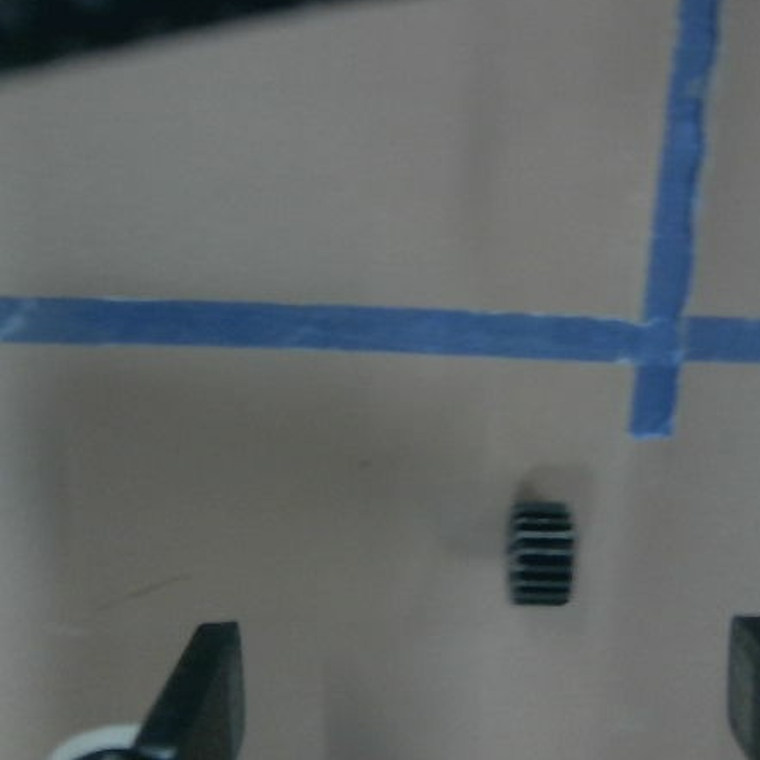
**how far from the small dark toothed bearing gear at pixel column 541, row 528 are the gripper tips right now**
2.7 centimetres.

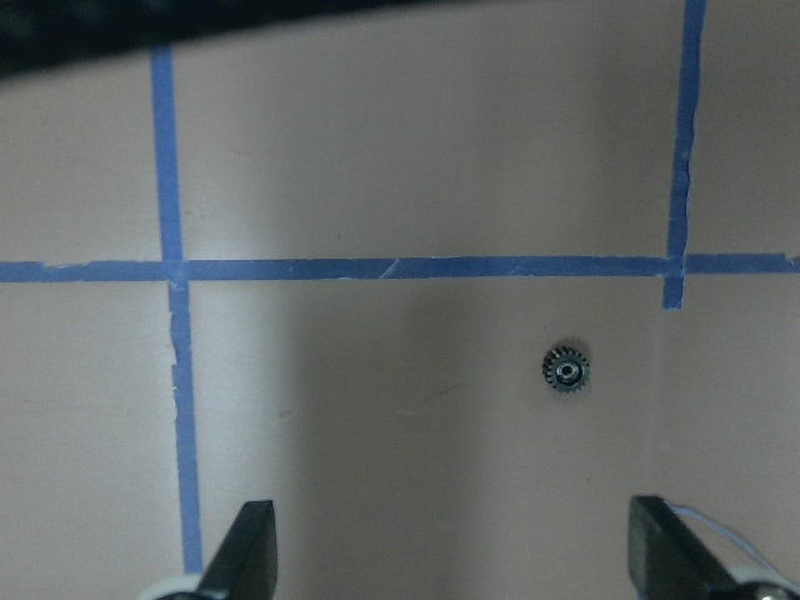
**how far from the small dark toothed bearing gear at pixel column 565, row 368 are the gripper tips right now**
14.9 centimetres.

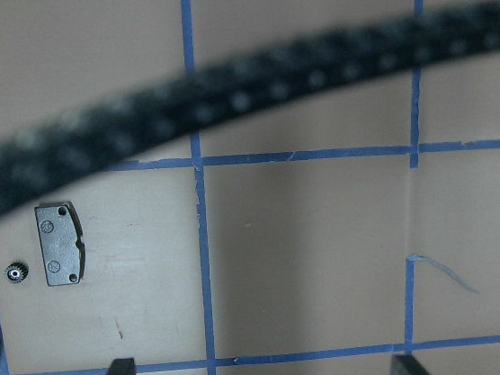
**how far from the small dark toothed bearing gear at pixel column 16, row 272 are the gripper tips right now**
38.6 centimetres.

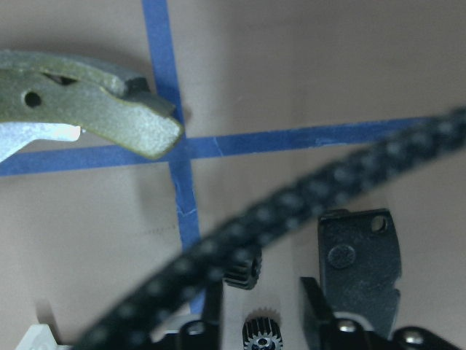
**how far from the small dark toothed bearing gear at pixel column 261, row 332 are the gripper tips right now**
3.6 centimetres.

